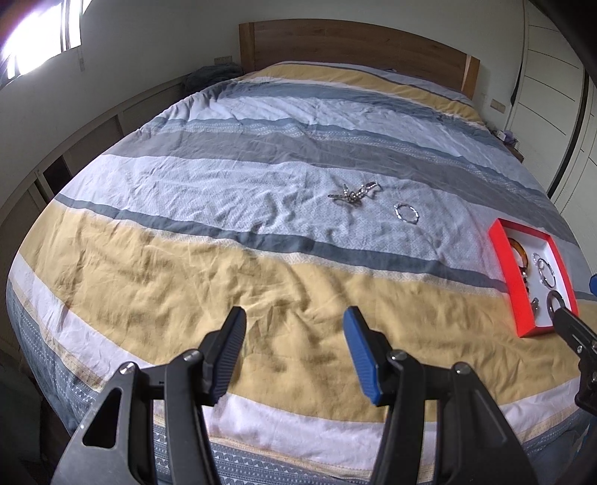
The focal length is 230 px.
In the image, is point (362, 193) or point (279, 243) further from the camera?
point (362, 193)

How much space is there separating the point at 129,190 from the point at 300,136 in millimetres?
397

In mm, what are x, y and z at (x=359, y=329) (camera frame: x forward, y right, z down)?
(98, 29, 36)

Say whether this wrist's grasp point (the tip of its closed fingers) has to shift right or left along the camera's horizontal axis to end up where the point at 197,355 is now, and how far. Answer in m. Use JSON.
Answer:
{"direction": "left", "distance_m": 0.037}

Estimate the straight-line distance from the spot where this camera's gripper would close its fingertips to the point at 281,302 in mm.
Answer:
104

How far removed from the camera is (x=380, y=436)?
0.142 metres

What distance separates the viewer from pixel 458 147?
21.77 inches

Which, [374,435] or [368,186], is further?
[368,186]

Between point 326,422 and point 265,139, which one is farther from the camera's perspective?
point 265,139

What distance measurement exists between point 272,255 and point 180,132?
538 mm

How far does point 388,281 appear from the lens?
0.247m

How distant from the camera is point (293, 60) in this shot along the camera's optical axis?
1274 millimetres

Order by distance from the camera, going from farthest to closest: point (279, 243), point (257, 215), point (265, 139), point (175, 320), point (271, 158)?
point (265, 139)
point (271, 158)
point (257, 215)
point (279, 243)
point (175, 320)

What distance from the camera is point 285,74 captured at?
1.060 m

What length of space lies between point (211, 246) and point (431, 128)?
839mm

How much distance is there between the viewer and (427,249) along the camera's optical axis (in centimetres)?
27.7

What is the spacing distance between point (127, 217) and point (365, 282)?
1.236 ft

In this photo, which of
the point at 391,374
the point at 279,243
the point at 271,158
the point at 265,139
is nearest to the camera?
the point at 391,374

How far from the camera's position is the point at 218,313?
22.2 cm

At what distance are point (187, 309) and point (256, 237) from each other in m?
0.123

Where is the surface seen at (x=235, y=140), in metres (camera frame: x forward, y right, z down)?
(0.484, -0.141, -0.262)

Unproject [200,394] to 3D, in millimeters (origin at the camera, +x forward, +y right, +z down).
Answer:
(62, -33, 49)

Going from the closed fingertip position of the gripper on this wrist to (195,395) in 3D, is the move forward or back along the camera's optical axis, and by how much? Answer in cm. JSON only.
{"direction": "back", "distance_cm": 7.2}

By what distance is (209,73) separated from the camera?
127.1 centimetres

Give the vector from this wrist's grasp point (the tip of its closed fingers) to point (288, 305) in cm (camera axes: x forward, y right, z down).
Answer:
(9.9, -0.6, 2.1)

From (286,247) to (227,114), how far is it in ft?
1.980

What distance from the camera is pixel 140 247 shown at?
269 millimetres
